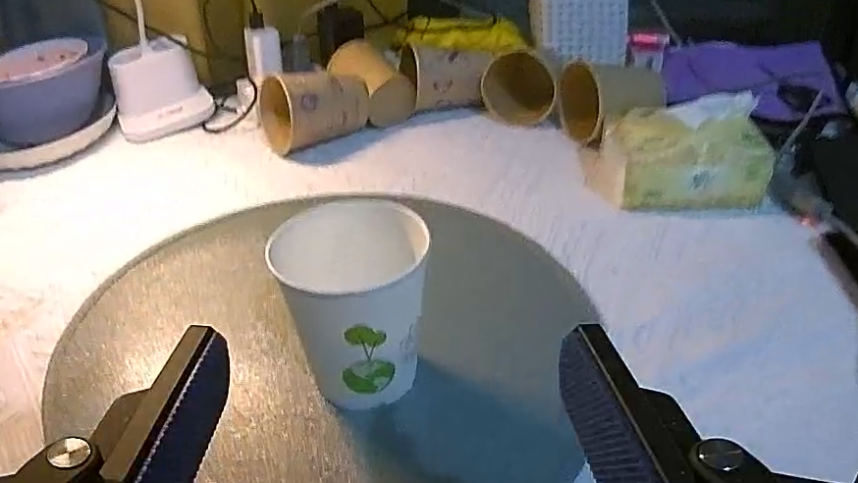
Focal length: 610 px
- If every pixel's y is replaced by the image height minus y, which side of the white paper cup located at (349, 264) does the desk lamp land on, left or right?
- Left.
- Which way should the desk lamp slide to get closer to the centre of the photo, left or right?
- Right.
